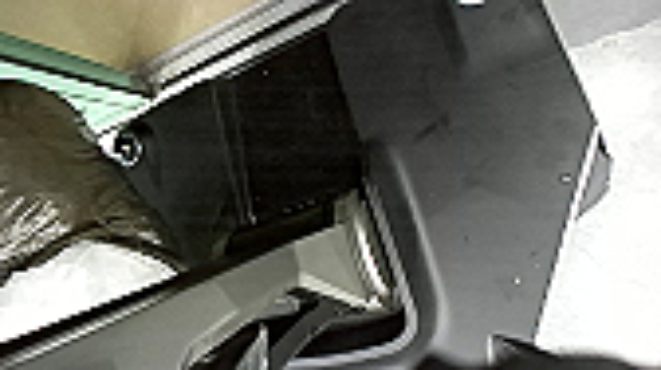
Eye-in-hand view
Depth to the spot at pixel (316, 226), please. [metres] 0.343 m
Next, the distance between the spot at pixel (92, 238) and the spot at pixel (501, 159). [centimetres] 39.6 cm
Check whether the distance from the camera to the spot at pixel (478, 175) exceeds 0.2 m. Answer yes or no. Yes
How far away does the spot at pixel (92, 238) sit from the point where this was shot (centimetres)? 31.4 cm
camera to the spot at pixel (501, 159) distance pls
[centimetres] 36.4 cm
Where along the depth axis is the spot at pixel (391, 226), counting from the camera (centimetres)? 39.3 cm
